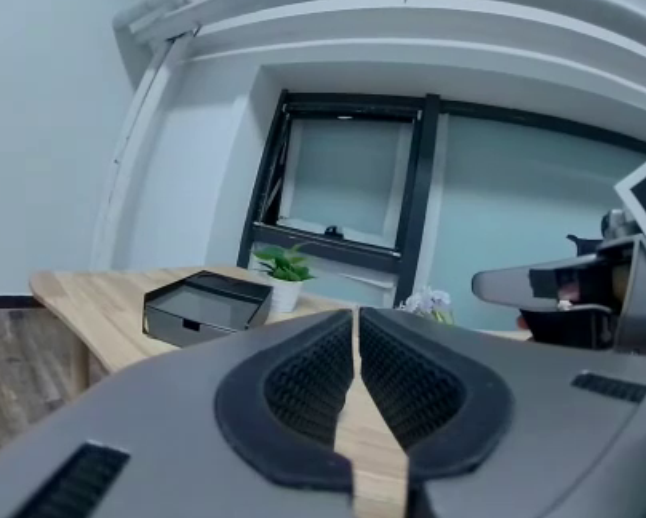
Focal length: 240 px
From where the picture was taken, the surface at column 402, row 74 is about 34.6 in away.
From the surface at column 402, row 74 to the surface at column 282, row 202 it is 41.3 in.
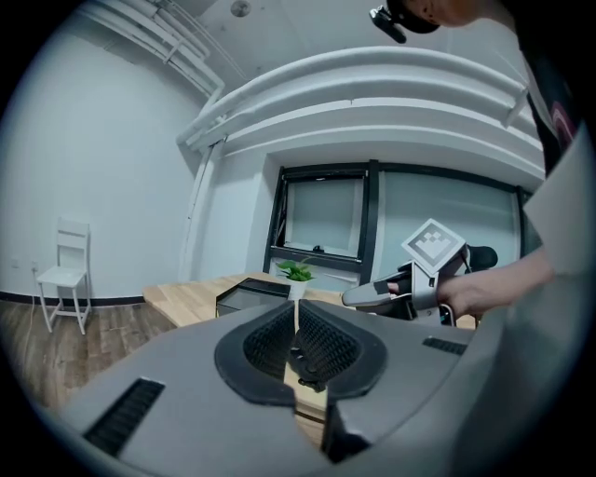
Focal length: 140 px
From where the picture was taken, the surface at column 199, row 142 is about 50.4 in away.
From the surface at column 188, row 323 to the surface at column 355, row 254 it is 49.9 in.
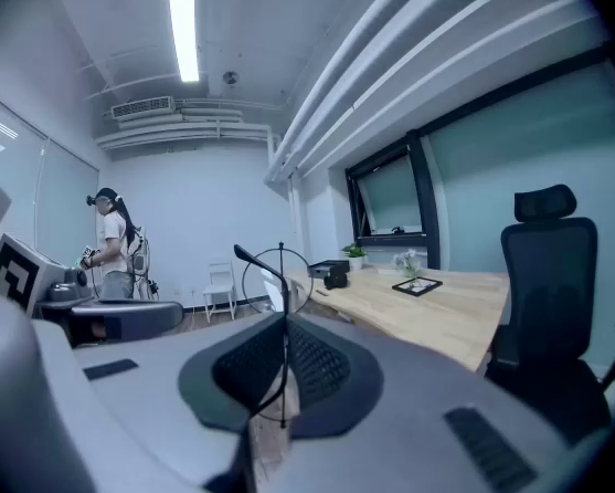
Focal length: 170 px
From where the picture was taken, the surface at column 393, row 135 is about 46.7 in away.
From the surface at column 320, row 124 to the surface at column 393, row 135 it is 25.2 in.
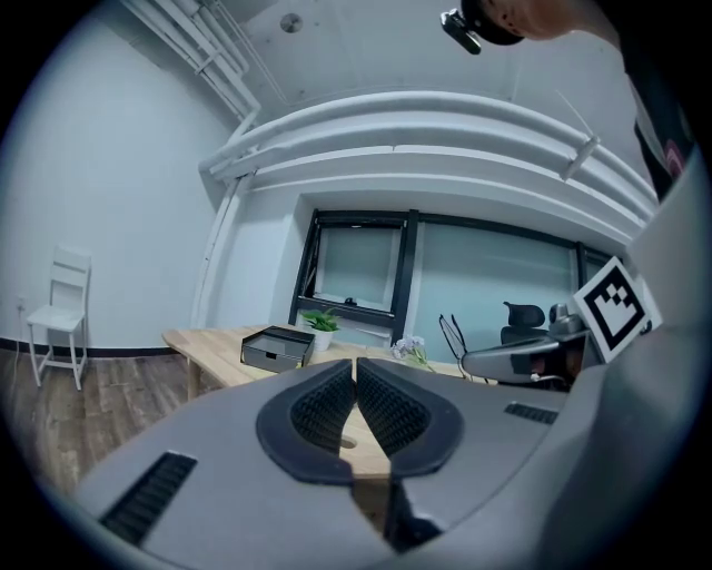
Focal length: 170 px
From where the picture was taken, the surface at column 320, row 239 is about 64.3 in away.
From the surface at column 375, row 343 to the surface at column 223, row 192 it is 90.5 in.
